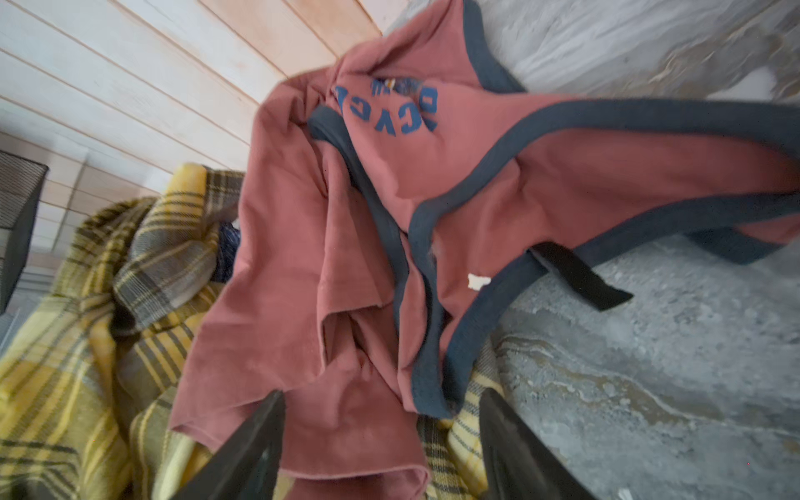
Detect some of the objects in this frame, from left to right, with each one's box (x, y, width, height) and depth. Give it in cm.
1. yellow plaid blanket: [0, 164, 501, 336]; 15.9 cm
2. pink fabric garment: [171, 0, 629, 499]; 17.3 cm

